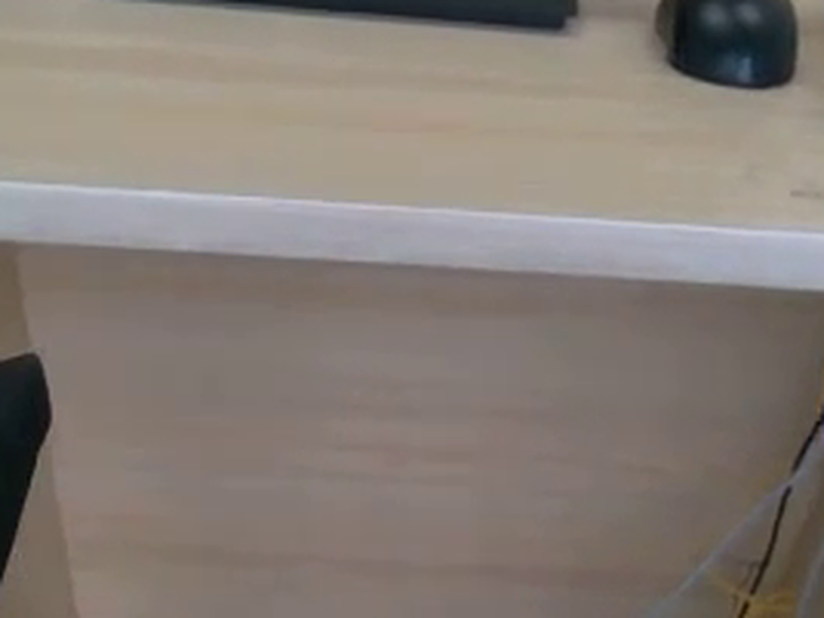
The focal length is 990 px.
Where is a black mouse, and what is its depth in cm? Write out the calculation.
Location: (724, 13)
Endpoints: (659, 32), (797, 32)
Span in pixels = 797 − 659 = 138 px
True span ≈ 5.5 cm
Depth = focal length × true span ÷ span in pixels = 990 × 5.5 ÷ 138 = 39.5 cm
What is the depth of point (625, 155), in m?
0.343
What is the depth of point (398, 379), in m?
0.861
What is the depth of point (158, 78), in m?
0.381
